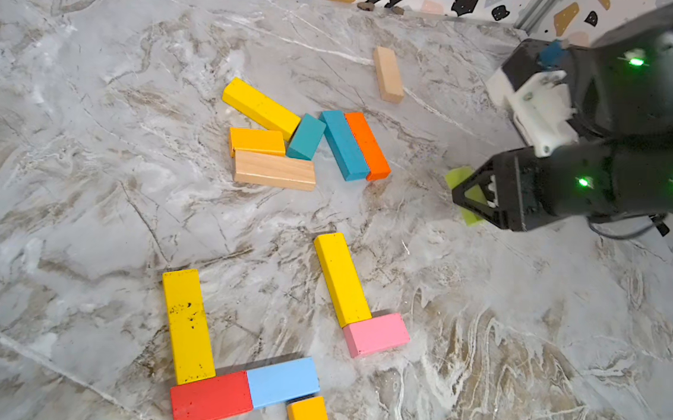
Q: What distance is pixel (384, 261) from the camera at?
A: 443 mm
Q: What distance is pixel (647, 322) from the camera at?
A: 567 mm
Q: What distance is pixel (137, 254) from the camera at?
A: 337 mm
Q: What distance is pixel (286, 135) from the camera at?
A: 465 mm
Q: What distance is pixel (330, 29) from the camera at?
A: 622 mm
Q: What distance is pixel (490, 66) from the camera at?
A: 751 mm
